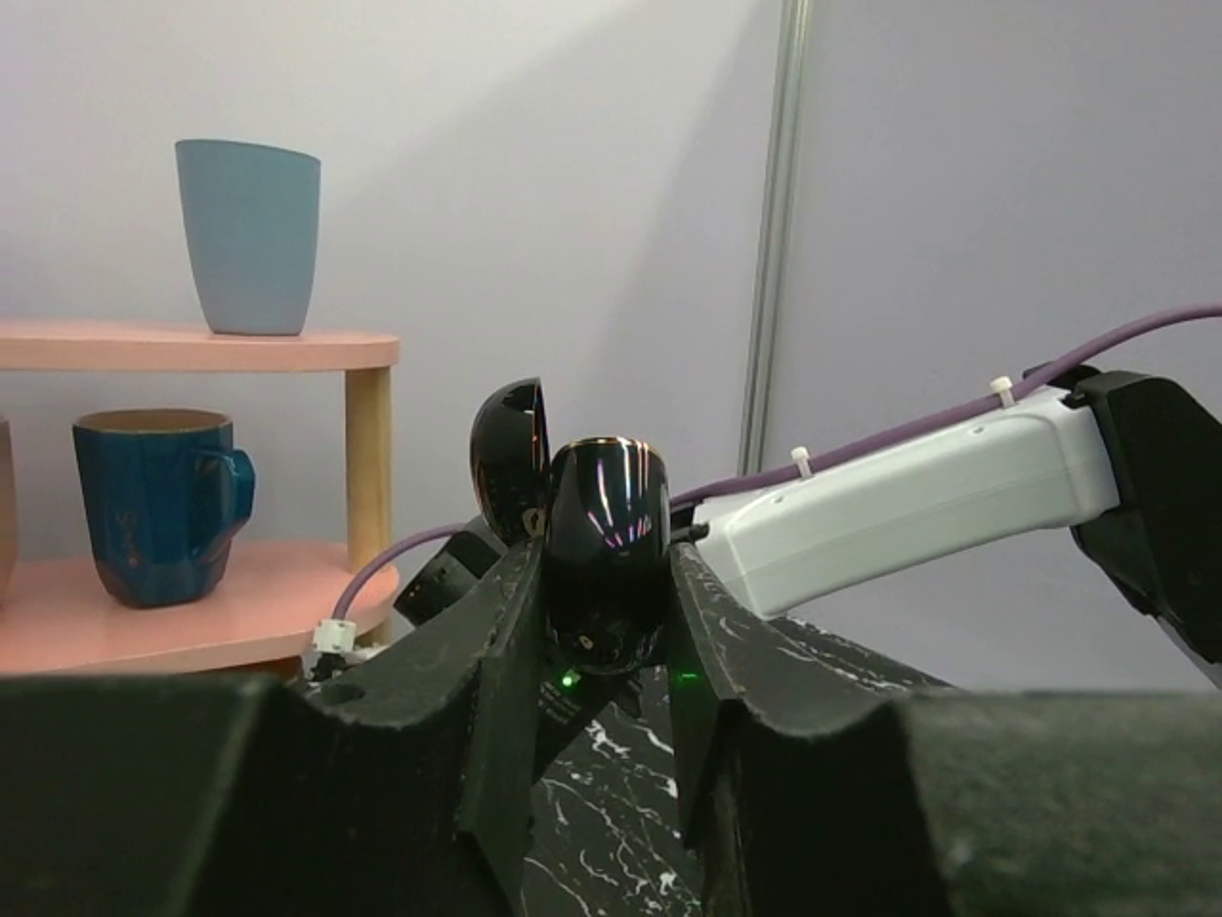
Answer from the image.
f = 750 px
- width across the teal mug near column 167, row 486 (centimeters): 9.7
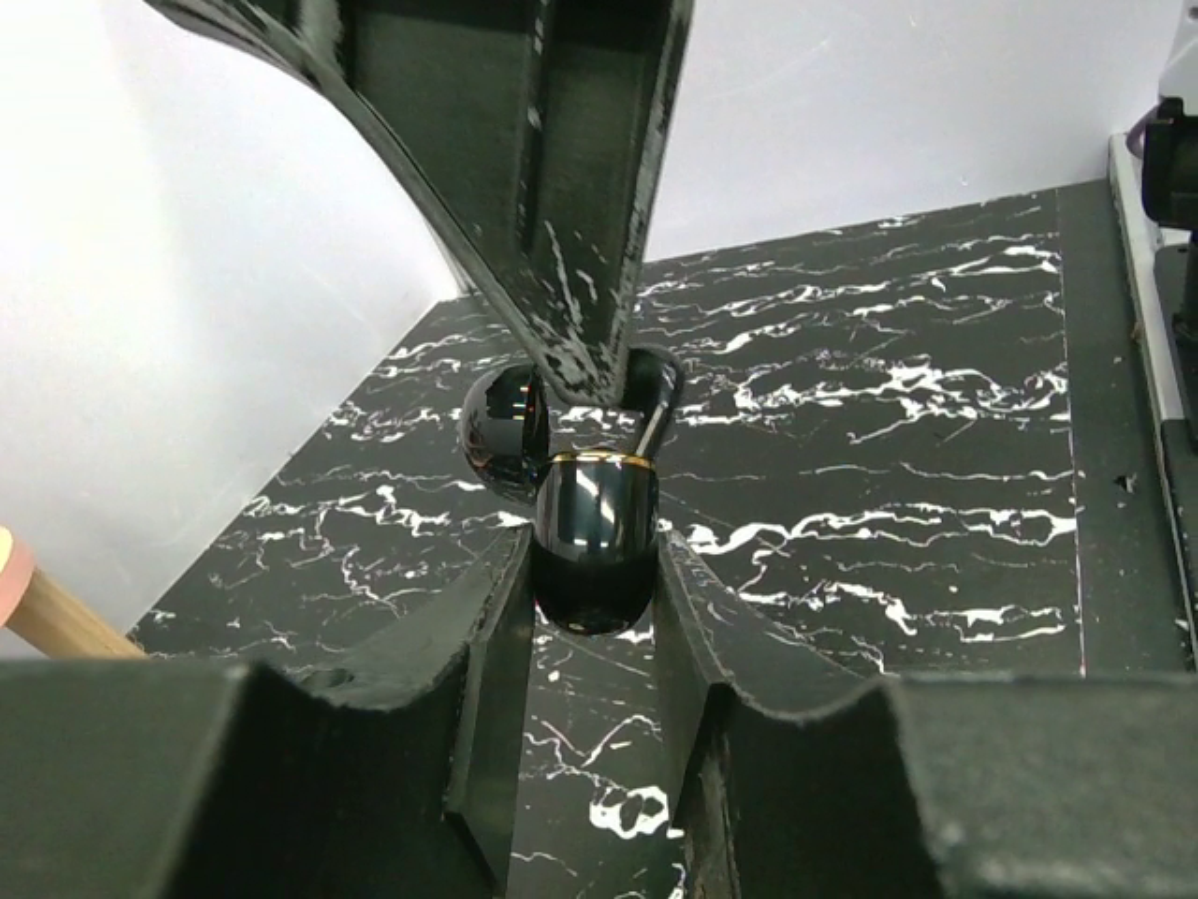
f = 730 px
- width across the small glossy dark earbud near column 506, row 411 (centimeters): 1.7
